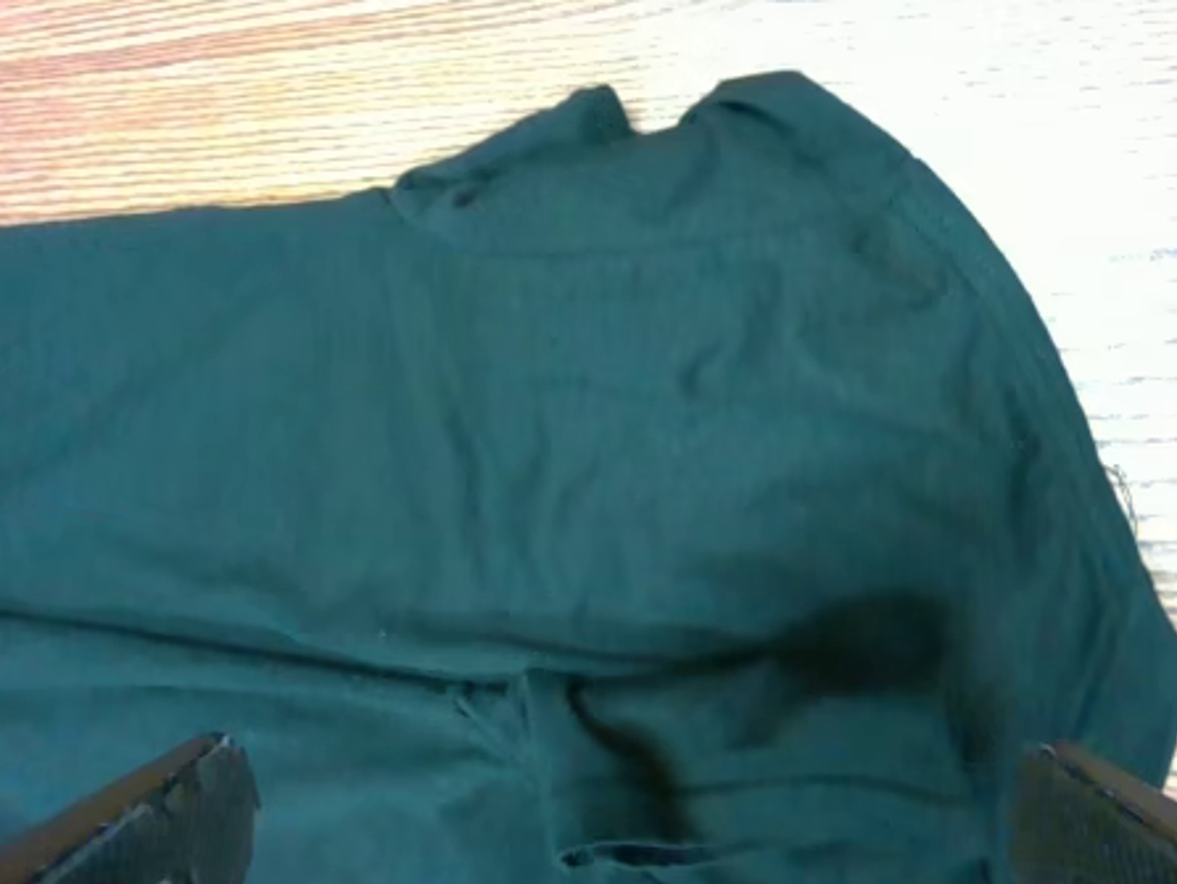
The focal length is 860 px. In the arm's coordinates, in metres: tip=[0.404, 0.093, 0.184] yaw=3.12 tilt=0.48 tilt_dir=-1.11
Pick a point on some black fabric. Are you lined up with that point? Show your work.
Black fabric: pixel (526, 478)
Where the gripper would land: (766, 573)
Error right in the picture ≈ -0.085 m
Error up in the picture ≈ 0.030 m
Picture right, in the arm's axes = (cos(yaw), sin(yaw)) = (cos(3.12), sin(3.12)) = (-1.000, 0.022)
Picture up, in the arm's axes = (-sin(yaw), cos(yaw)) = (-0.022, -1.000)
Move = error right × picture right + error up × picture up = -0.085 × (-1.000, 0.022) + 0.030 × (-0.022, -1.000) = (0.084, -0.032) m
New position = tip + move = (0.404, 0.093) + (0.084, -0.032) = (0.488, 0.061) m
Length of the move = √(0.084² + (-0.032)²) = 0.090 m
Lined up (within 0.02 m)? 0.090 ≥ 0.02, so no
